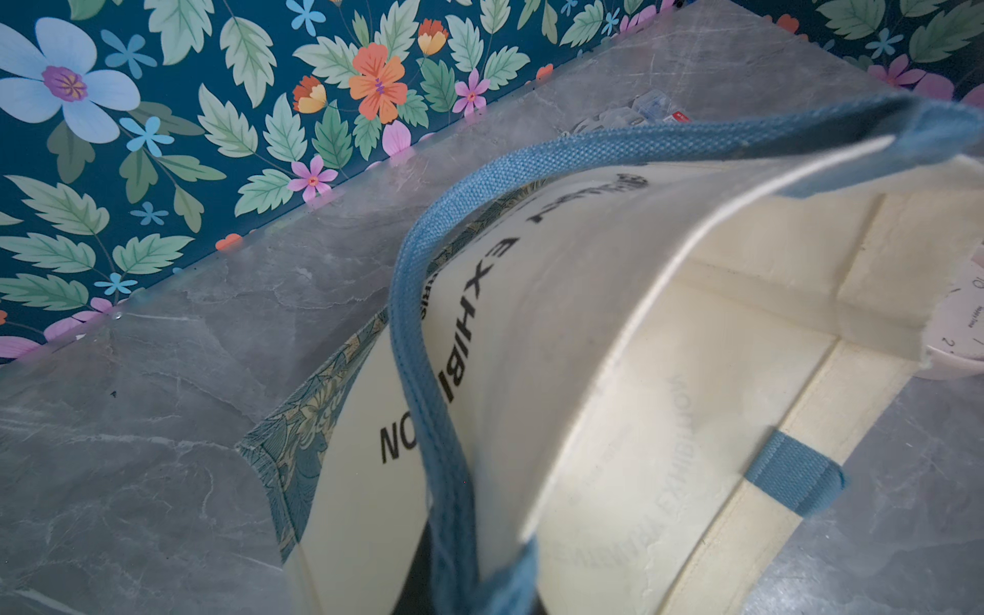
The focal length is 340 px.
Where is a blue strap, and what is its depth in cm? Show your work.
Pixel: (797, 477)
Opposite edges: (780, 503), (815, 450)
Apparent size = sqrt((815 - 780)**2 + (503 - 450)**2) = 64 px
Real size ~ 3.7 cm
Depth = focal length * real size / apparent size = 340 * 3.7 / 64 = 19.7 cm
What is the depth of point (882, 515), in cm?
26.8
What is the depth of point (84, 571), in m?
0.30
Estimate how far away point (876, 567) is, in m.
0.26
